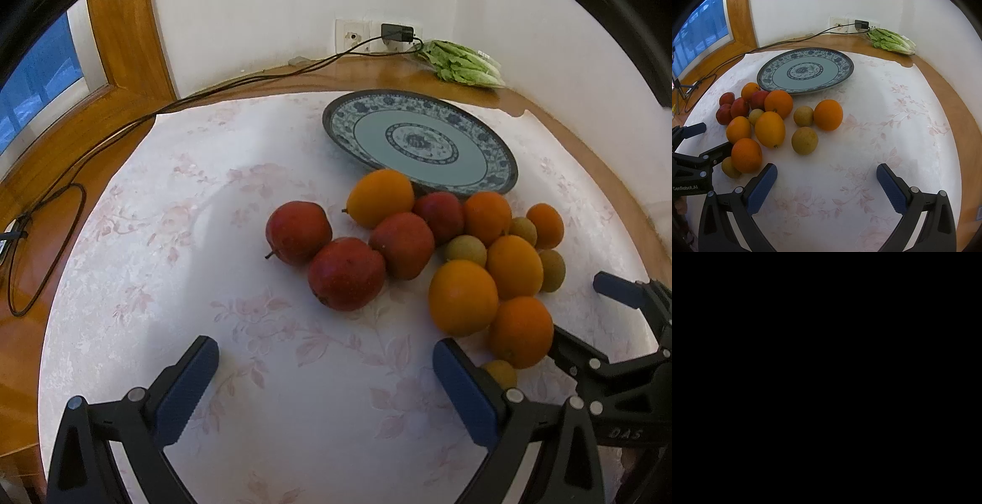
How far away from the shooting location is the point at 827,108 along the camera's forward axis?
0.117 m

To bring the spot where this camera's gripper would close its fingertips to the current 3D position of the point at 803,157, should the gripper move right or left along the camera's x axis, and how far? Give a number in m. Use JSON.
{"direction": "left", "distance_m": 0.025}

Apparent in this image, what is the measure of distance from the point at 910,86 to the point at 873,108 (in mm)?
125

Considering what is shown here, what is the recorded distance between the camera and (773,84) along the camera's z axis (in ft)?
0.566

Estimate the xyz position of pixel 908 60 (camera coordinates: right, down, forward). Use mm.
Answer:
(295, -253, 302)

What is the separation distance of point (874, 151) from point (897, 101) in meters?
0.098

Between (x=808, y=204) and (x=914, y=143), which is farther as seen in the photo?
(x=914, y=143)

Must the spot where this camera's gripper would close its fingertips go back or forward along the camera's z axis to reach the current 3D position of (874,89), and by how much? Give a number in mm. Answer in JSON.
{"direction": "forward", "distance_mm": 45}

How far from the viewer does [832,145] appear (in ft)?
0.411

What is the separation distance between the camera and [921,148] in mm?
117

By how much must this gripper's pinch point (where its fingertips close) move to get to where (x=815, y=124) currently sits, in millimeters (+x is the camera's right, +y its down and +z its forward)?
(-15, -43, 8)

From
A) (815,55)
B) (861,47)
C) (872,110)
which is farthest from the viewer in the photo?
(861,47)

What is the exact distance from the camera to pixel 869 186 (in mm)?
101

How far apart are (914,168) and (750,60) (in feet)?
1.496

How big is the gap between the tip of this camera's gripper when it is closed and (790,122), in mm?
65

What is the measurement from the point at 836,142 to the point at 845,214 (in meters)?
0.075

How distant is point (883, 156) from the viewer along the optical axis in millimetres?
116

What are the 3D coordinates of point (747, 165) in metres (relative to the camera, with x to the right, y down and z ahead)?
(-0.073, 0.032, 0.088)

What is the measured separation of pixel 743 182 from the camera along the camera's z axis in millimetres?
98

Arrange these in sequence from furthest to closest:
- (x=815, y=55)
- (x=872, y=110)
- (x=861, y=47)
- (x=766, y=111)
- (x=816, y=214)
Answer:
(x=861, y=47) > (x=815, y=55) > (x=872, y=110) > (x=766, y=111) > (x=816, y=214)

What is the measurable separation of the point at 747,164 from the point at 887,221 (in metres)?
0.143

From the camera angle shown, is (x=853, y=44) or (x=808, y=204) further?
(x=853, y=44)

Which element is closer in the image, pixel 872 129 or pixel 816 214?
pixel 816 214

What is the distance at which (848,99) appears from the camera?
16.1cm

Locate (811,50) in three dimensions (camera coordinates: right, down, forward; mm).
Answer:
(-35, -185, 231)

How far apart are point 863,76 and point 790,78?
12.9cm

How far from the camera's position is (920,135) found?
12.6cm
